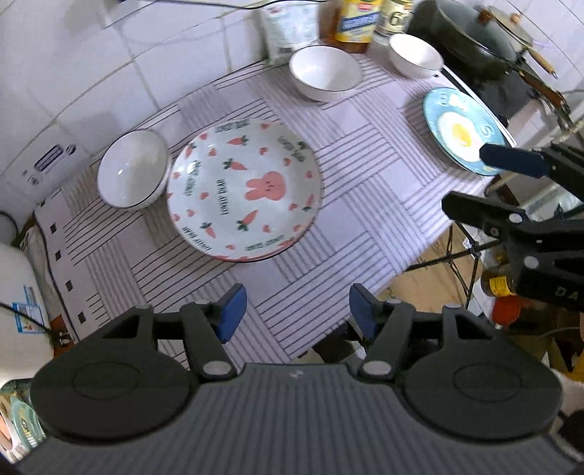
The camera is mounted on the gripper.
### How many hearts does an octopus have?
An octopus has three hearts.

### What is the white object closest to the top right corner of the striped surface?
Bowl

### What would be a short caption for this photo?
Gripper above a striped tabletop

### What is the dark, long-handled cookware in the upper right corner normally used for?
Cooking

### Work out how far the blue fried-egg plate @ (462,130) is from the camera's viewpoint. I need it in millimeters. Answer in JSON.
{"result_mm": 430}

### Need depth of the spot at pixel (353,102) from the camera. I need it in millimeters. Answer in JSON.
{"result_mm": 439}

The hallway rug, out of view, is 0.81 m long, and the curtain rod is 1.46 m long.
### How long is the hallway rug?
0.81 m

